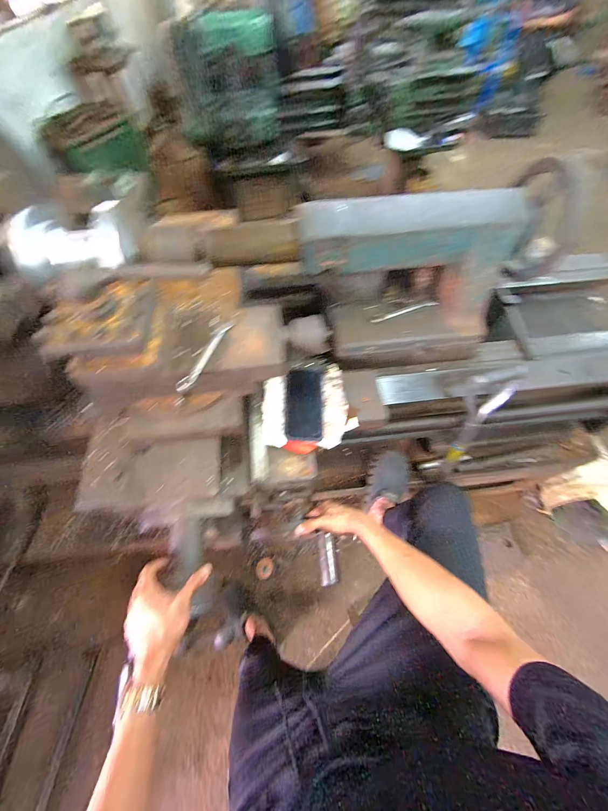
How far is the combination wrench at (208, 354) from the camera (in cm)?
52.5
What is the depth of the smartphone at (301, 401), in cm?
64.9
